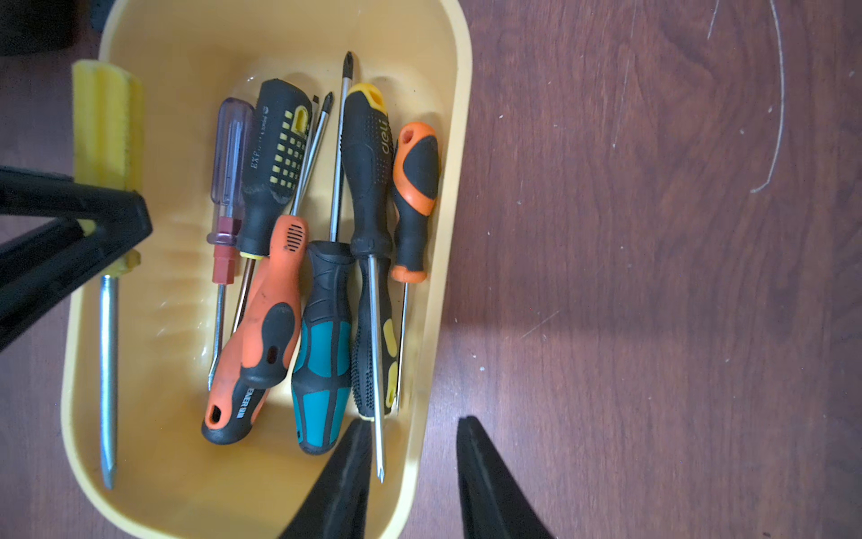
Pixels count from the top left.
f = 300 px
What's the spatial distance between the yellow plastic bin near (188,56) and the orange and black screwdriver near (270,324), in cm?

13.8

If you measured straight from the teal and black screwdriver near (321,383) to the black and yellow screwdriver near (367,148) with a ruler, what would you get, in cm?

11.2

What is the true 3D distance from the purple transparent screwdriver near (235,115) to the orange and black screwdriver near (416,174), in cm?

11.2

